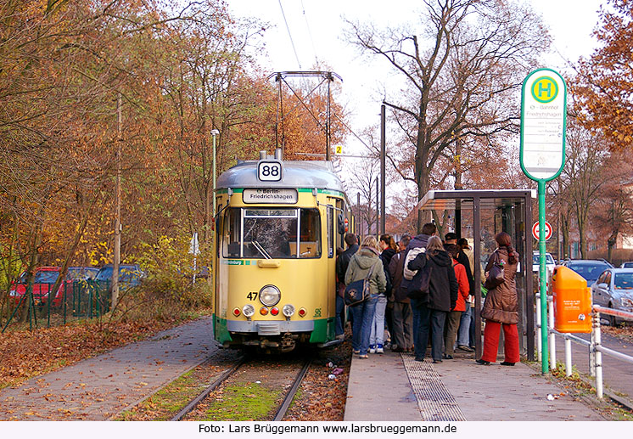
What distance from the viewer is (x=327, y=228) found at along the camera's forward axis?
1259 cm

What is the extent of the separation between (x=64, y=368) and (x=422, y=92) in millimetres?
21867

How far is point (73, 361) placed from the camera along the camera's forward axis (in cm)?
1343

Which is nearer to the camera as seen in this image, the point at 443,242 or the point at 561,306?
the point at 561,306

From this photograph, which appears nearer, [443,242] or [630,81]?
[443,242]

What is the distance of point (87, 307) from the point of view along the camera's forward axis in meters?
23.8

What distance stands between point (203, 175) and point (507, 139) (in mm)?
13074

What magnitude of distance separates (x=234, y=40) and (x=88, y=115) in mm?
19917

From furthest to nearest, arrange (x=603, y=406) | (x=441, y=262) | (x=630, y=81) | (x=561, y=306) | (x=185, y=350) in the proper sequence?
(x=630, y=81), (x=185, y=350), (x=441, y=262), (x=561, y=306), (x=603, y=406)

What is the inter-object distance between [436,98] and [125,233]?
1333 centimetres

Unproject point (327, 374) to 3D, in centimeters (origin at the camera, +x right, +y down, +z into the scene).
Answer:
(18, 245, 1205)

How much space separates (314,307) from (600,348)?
16.3 feet

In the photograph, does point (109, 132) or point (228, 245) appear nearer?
point (228, 245)

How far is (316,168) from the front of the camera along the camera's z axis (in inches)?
512

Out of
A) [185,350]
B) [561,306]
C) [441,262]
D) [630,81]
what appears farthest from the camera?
[630,81]

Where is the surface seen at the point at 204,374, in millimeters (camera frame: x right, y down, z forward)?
(-1771, 2433, 12055)

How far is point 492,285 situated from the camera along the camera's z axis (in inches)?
425

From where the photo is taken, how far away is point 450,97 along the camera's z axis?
30719mm

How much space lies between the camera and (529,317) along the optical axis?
11.3m

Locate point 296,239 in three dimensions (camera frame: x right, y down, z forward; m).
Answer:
(-0.32, 0.33, 12.27)

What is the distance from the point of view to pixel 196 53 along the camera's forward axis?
3077cm

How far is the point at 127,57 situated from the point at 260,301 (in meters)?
6.33

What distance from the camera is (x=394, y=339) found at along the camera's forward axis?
1326cm
